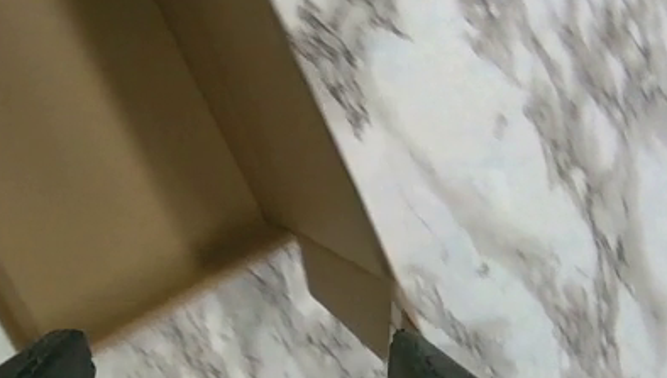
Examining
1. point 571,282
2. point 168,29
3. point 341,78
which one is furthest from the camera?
point 571,282

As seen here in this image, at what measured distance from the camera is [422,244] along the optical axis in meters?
0.397

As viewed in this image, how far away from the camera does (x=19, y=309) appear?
31.9 cm

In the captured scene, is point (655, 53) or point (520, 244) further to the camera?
point (655, 53)

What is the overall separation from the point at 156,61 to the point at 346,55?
0.096 metres

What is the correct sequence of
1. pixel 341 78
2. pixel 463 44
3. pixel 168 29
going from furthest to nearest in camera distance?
1. pixel 463 44
2. pixel 341 78
3. pixel 168 29

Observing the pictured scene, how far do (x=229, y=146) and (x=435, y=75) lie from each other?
11.9 cm

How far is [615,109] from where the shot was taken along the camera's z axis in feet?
1.450

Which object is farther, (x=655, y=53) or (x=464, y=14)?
(x=655, y=53)

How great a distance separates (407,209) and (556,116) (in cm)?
10.4

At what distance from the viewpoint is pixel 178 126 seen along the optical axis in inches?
13.62

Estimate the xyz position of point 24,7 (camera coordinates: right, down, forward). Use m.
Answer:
(-0.137, -0.080, 0.320)

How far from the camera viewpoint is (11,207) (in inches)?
12.51

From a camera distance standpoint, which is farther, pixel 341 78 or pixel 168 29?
pixel 341 78

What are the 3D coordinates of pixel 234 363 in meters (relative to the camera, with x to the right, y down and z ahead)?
(-0.050, 0.087, 0.359)

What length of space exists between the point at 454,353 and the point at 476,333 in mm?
17

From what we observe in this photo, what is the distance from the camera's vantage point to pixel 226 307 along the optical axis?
1.172 feet

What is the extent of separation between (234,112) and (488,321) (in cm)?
19.1

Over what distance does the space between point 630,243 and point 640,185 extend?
0.034 meters

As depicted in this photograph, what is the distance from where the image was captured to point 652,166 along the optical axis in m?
0.453

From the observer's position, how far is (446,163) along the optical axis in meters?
0.401

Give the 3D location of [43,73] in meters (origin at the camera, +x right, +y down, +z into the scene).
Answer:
(-0.130, -0.051, 0.323)

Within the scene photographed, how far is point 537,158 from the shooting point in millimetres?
423
